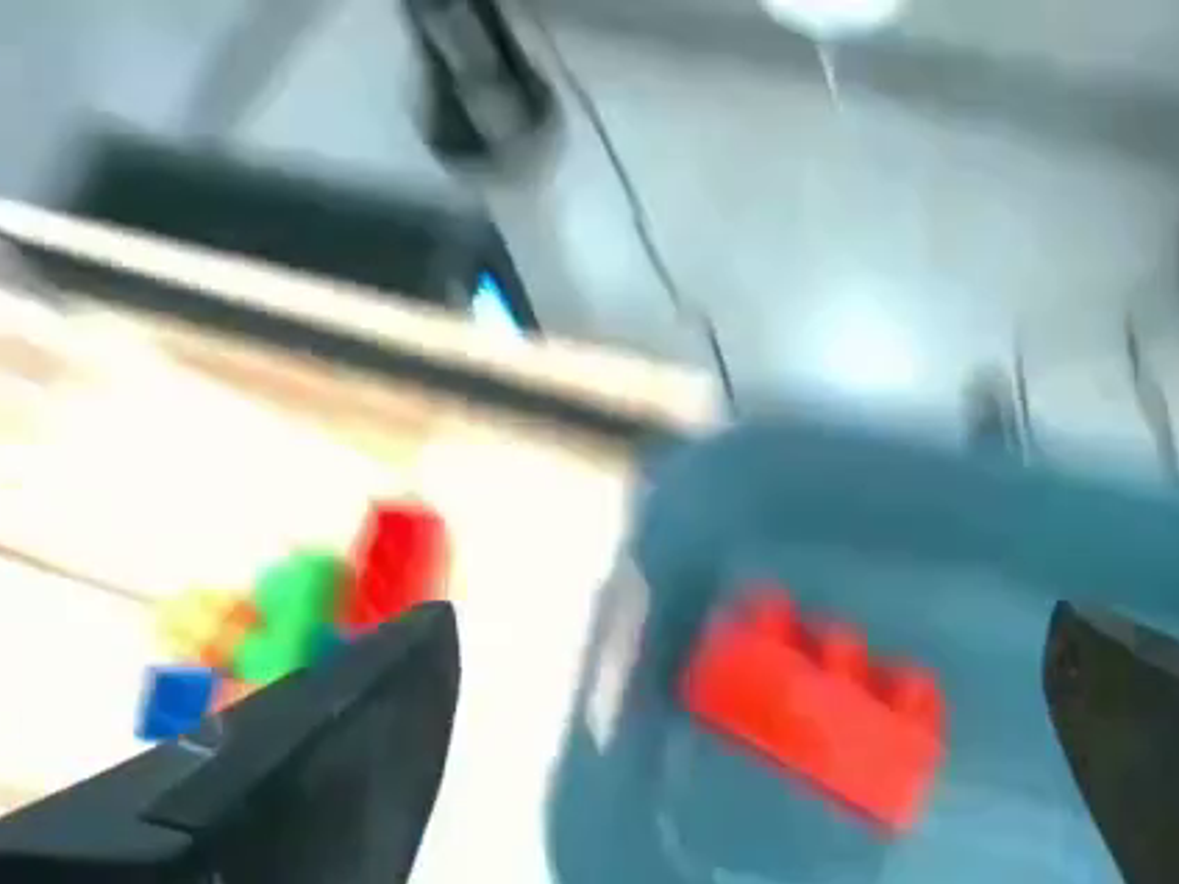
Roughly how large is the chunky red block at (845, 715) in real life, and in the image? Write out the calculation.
Physical size ≈ 9.8 cm
Endpoints: (704, 632), (934, 767)
Size in pixels = √((934 - 704)² + (767 - 632)²) = 267 px
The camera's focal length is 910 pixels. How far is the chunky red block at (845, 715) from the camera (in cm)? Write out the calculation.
Distance from the camera = focal length · physical size / size in pixels = 910 · 9.8 / 267 = 33.4 cm
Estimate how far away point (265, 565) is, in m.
0.43
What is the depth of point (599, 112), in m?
1.58
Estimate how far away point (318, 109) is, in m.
1.61
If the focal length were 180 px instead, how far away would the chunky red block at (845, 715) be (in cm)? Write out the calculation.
Distance from the camera = focal length · physical size / size in pixels = 180 · 9.8 / 267 = 6.6 cm
